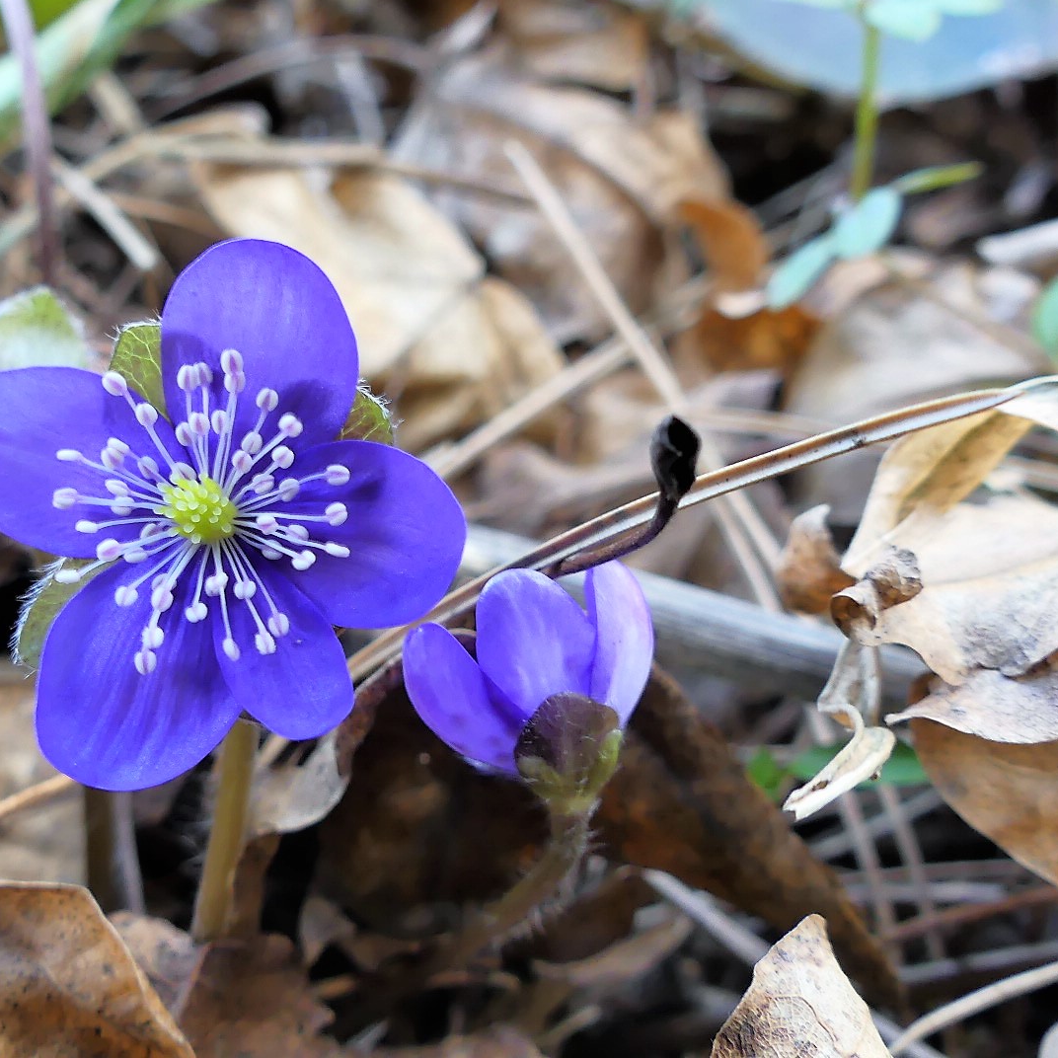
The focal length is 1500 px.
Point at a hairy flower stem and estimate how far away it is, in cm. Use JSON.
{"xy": [227, 833], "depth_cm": 8.0}
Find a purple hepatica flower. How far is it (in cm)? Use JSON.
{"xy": [205, 522], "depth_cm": 7.7}
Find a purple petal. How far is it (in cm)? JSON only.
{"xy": [28, 448], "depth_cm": 7.4}
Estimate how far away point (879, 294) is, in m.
0.132
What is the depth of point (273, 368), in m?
0.074
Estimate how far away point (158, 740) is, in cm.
7.3
